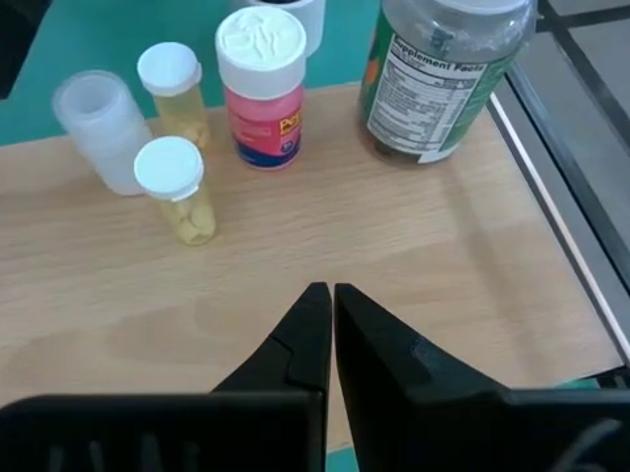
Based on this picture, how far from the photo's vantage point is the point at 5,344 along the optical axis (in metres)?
0.191

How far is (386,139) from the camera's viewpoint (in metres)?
0.227

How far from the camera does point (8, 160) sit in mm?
229

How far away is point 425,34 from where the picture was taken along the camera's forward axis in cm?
16.8

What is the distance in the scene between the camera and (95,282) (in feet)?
0.675

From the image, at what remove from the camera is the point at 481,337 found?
0.679ft

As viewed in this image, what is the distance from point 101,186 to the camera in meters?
0.227

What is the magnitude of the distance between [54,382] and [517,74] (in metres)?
0.279

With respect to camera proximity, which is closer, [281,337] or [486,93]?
[281,337]

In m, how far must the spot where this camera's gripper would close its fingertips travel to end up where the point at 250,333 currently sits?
0.102

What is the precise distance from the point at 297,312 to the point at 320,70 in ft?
1.355

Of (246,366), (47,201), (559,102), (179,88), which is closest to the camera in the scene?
(246,366)

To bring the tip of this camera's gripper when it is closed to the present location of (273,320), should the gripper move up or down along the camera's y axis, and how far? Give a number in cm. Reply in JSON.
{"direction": "down", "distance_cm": 2.2}

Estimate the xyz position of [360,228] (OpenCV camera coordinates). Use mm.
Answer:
(24, -4, 227)

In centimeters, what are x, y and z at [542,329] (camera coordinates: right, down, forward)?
(11.1, 4.6, 21.1)

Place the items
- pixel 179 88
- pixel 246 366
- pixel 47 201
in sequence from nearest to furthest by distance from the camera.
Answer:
pixel 246 366 < pixel 179 88 < pixel 47 201

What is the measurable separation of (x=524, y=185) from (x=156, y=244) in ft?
0.671

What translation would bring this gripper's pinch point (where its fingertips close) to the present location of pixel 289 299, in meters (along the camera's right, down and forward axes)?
(-0.019, 0.013, 0.099)

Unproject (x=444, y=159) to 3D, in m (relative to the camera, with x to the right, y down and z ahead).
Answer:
(0.074, -0.044, 0.248)

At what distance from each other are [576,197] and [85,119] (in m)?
0.230

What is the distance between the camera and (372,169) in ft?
0.795

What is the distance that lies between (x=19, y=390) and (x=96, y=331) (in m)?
0.040

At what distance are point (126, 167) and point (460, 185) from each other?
179mm

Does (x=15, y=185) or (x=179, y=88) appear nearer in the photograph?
(x=179, y=88)

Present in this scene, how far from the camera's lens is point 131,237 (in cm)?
21.6

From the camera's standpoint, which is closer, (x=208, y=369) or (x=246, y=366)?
(x=246, y=366)

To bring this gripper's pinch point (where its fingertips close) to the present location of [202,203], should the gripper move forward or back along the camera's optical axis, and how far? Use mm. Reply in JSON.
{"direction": "forward", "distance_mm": 79}
